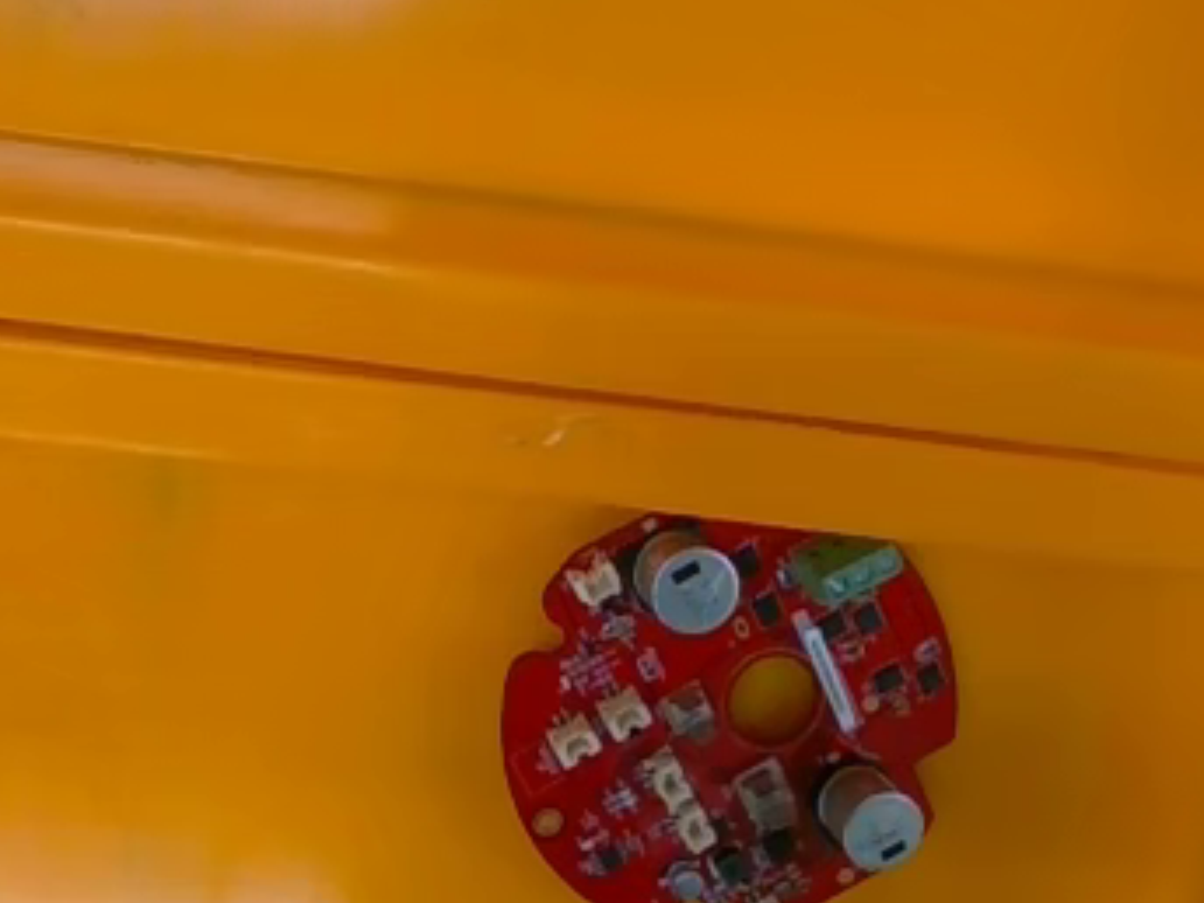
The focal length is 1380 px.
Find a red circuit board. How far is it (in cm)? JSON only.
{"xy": [610, 827], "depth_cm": 27.0}
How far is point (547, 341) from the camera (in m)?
0.19
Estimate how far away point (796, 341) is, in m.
0.19
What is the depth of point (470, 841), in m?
0.29
